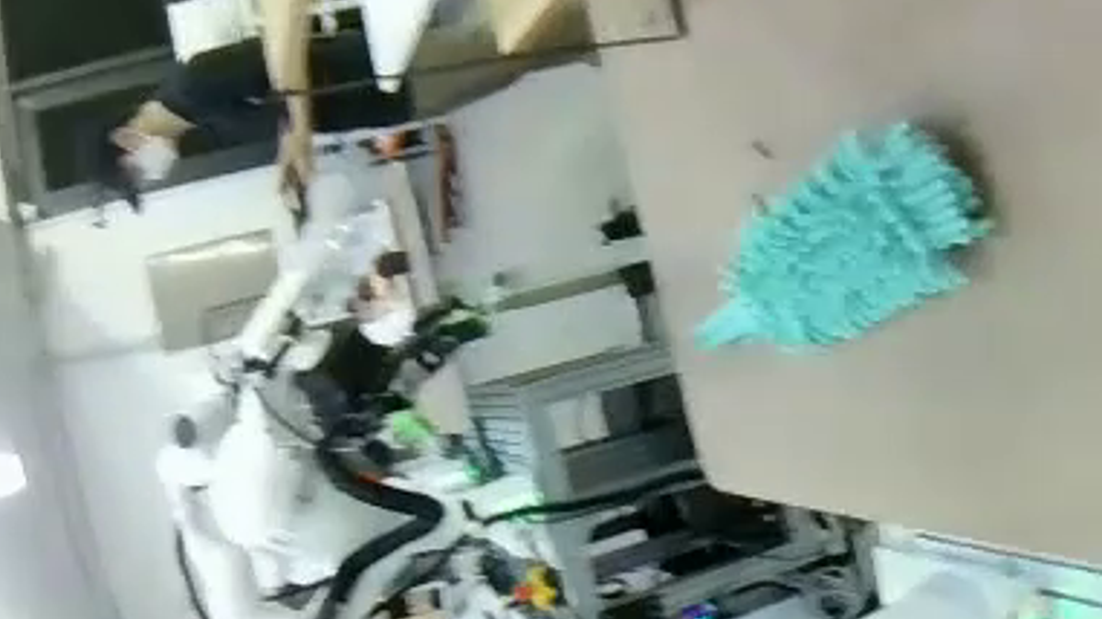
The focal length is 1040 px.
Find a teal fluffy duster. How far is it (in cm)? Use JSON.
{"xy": [857, 244], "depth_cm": 64.0}
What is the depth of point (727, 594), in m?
2.367
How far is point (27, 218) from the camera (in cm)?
394.5
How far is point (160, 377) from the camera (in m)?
4.282
